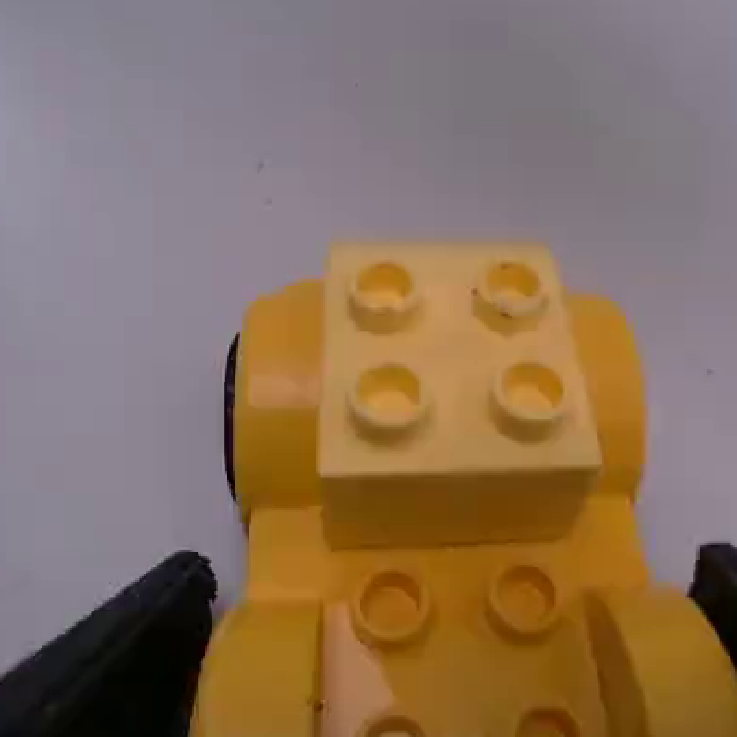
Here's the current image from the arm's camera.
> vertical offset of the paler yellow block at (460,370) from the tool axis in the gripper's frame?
29 millimetres up
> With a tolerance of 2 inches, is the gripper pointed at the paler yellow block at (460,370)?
yep
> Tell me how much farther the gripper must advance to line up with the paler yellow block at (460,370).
7 millimetres
